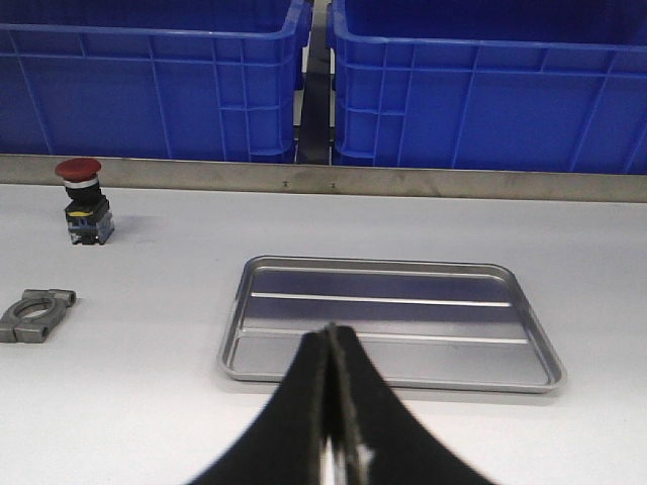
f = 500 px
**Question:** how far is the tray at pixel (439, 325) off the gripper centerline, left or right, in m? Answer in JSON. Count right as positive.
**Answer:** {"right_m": 0.09}

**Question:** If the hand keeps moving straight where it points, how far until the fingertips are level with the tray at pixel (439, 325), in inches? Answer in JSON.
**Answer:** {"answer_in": 10}

